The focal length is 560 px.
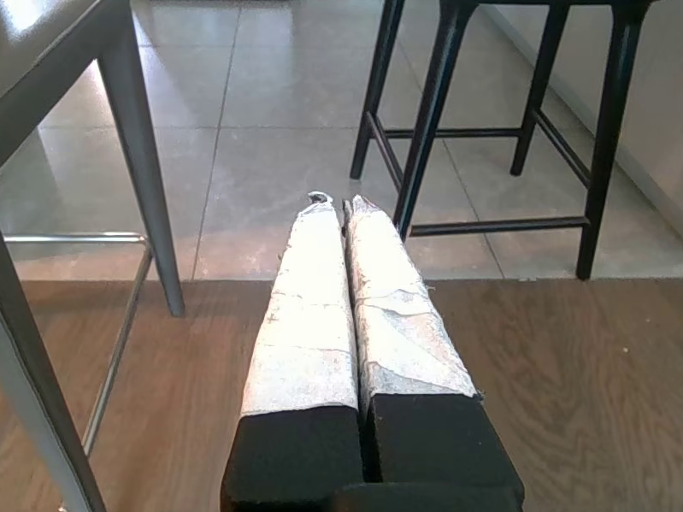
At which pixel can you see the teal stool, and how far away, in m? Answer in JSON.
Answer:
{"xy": [511, 62], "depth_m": 1.917}

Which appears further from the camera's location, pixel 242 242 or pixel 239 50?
pixel 239 50

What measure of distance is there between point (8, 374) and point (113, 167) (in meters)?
0.980

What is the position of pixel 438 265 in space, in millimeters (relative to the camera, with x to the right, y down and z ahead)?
(188, 17, 1121)

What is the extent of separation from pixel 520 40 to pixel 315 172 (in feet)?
3.517

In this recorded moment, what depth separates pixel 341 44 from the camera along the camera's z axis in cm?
195.5

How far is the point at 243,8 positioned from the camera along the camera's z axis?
220.3cm

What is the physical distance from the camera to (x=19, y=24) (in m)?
0.475

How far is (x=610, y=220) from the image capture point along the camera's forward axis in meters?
1.266

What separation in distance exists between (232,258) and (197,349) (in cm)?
23.1

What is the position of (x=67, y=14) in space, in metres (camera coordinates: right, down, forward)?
(-0.260, -0.230, 0.501)

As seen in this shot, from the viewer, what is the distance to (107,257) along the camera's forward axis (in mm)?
1069

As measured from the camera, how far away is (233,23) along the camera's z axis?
81.43 inches

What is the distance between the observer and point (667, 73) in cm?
116.6

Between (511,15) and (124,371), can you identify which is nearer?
(124,371)

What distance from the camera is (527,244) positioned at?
1.186 metres

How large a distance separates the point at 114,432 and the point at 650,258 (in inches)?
41.69

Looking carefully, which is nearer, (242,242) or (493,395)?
(493,395)
